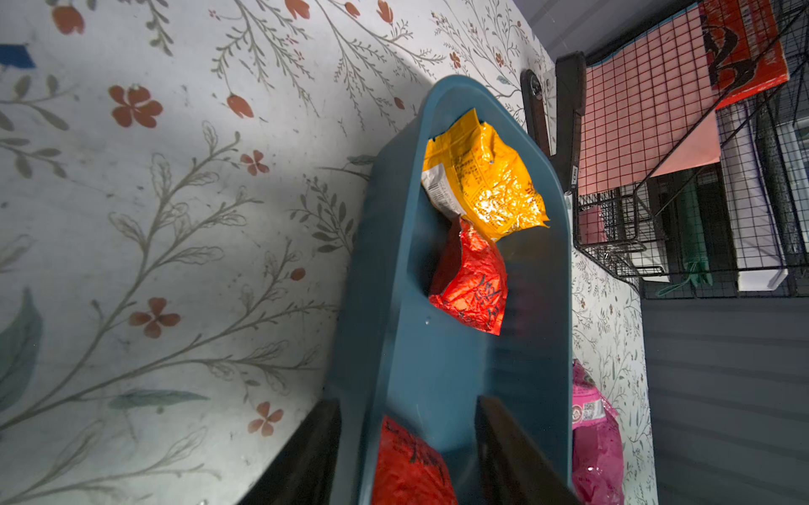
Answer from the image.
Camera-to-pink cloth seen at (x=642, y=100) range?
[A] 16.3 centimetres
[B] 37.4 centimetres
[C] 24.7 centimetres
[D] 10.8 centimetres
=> [B] 37.4 centimetres
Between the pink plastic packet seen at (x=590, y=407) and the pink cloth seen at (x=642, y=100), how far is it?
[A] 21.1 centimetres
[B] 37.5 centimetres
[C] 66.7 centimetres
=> [B] 37.5 centimetres
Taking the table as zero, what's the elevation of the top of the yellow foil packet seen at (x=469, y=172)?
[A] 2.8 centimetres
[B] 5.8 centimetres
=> [B] 5.8 centimetres
